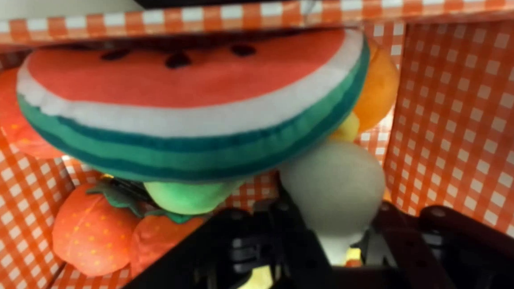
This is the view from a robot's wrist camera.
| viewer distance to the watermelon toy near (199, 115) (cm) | 10.0 |
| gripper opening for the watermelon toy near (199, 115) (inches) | 1.8 |
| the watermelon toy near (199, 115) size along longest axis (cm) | 11.1 |
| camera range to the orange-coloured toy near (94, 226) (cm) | 18.9 |
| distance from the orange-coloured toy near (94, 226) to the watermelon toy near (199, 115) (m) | 0.128 |
